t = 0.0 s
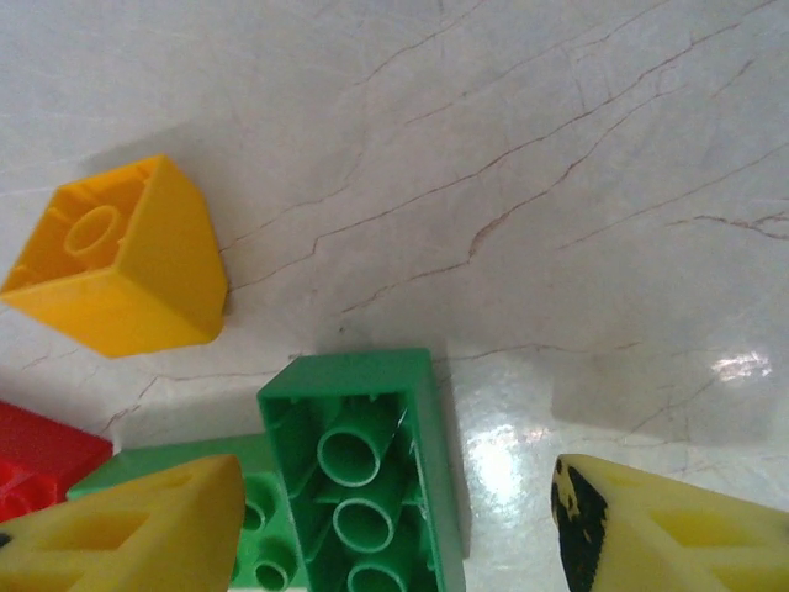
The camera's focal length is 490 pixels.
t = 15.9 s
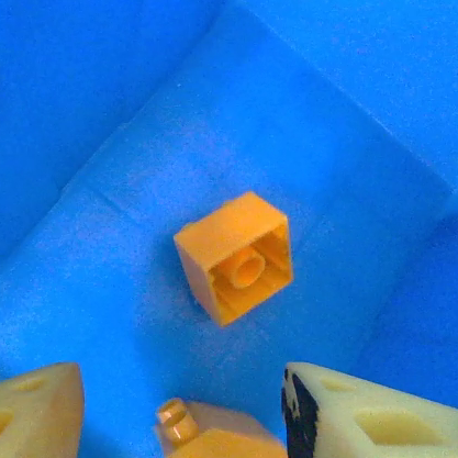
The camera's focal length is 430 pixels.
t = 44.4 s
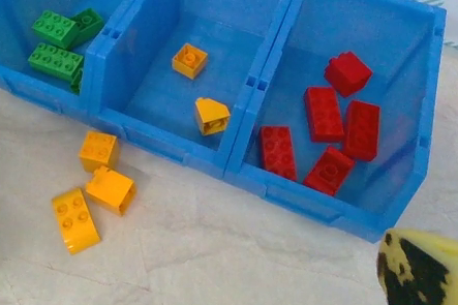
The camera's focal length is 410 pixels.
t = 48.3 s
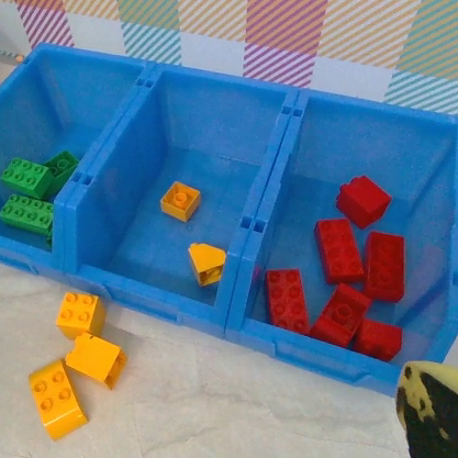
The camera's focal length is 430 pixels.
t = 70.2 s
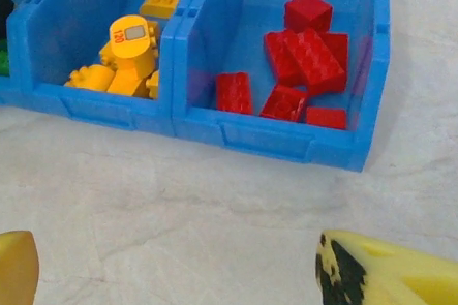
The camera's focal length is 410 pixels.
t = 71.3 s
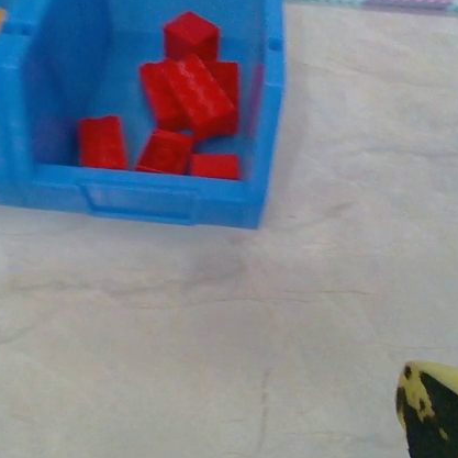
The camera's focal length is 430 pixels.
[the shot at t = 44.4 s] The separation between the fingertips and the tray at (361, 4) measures 0.431 meters.
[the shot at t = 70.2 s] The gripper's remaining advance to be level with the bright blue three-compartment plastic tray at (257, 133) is 0.208 meters.
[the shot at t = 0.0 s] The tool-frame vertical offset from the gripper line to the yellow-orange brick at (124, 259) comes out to 0.040 meters up.
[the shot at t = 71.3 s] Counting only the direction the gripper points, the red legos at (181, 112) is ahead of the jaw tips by 0.261 meters.
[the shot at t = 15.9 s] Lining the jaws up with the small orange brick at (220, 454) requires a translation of 0.012 meters right and 0.046 meters down.
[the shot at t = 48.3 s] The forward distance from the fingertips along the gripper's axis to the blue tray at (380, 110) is 0.334 meters.
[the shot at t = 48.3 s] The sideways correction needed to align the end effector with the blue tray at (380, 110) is 0.185 meters right.
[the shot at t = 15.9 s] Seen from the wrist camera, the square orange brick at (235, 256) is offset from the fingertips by 0.017 meters right.
